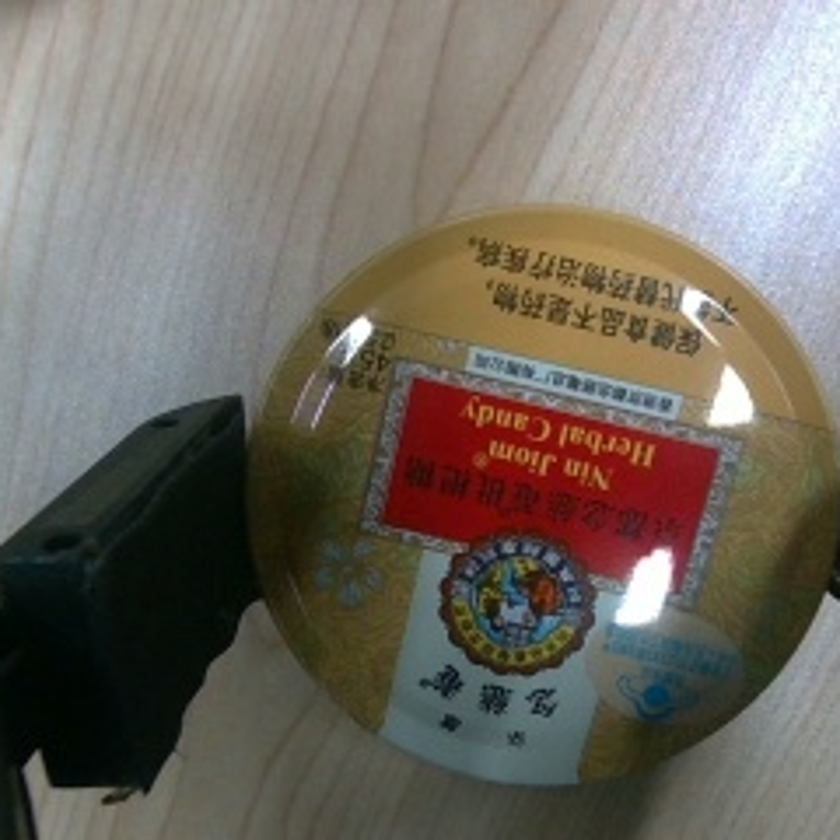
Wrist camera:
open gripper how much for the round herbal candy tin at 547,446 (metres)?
0.065 m

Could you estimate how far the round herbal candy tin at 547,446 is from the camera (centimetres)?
8.1 cm

